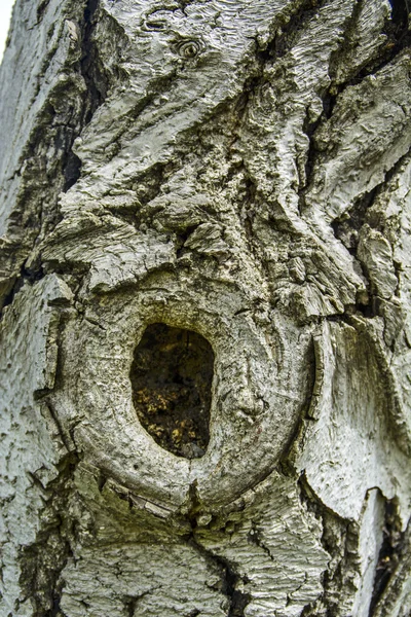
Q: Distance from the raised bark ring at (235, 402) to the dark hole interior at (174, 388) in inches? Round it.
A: 3 inches
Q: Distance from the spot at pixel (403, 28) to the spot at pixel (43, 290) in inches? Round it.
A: 13 inches
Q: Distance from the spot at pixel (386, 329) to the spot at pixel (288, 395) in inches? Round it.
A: 4 inches
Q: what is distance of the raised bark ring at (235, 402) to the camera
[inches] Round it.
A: 20 inches
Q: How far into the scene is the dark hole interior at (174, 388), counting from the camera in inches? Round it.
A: 23 inches
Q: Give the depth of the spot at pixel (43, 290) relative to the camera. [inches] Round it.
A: 21 inches
